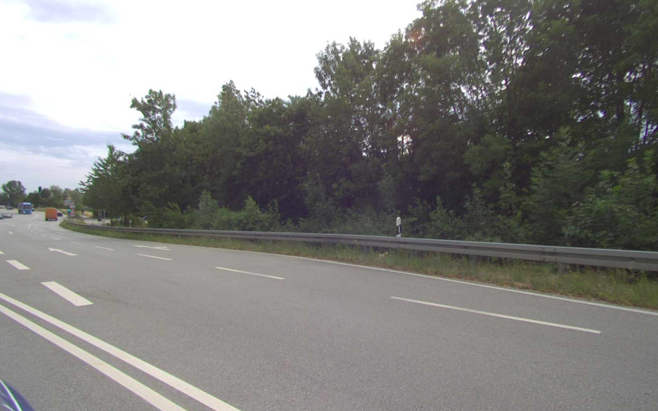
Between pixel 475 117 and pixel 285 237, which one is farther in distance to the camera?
pixel 475 117

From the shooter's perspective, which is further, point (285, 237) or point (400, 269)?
point (285, 237)

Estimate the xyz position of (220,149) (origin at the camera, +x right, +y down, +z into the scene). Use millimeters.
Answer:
(-9116, -4597, 32446)

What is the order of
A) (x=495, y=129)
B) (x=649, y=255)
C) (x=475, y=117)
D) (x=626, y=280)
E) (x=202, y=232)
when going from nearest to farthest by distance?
(x=649, y=255), (x=626, y=280), (x=495, y=129), (x=475, y=117), (x=202, y=232)

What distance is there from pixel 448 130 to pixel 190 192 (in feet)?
71.8

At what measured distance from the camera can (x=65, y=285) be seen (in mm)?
7831

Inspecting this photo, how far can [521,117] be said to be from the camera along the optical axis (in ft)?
47.6

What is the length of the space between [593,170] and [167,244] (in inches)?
760

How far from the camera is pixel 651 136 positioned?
1041cm

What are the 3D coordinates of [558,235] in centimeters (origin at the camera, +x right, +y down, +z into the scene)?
(566, 73, 972)

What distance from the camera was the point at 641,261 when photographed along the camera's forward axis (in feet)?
21.5

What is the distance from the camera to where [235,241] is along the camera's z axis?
18.0 metres

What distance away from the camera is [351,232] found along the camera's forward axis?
14.4 meters

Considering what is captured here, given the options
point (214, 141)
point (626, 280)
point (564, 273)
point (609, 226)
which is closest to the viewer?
point (626, 280)

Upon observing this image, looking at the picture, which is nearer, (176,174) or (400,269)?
(400,269)

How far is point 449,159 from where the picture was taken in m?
19.0

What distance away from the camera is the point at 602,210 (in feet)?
30.9

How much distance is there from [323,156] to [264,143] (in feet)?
12.7

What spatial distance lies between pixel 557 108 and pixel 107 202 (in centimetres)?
4265

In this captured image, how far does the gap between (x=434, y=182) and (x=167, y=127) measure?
19.6m

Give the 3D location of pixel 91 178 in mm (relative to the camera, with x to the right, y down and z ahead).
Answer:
(-24973, -2709, 40329)

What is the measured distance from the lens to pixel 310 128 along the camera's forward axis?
28.3 m

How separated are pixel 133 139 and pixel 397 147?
1997 centimetres
